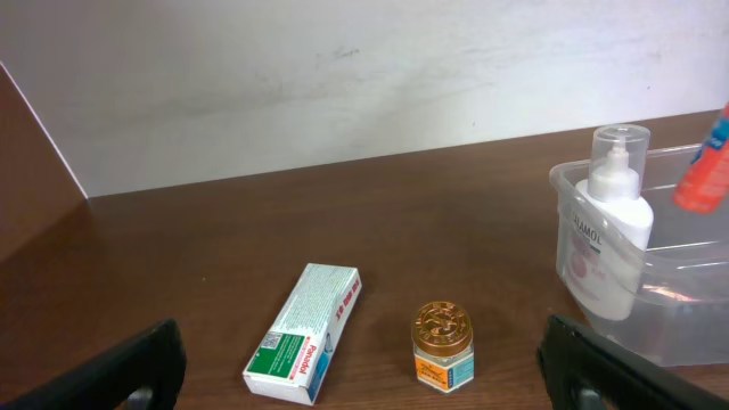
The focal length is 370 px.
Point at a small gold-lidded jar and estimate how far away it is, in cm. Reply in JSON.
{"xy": [441, 324], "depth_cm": 24.1}
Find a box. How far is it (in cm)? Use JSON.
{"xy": [285, 371], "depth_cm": 25.1}
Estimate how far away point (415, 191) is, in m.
0.500
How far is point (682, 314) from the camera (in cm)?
21.5
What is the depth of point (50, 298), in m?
0.421
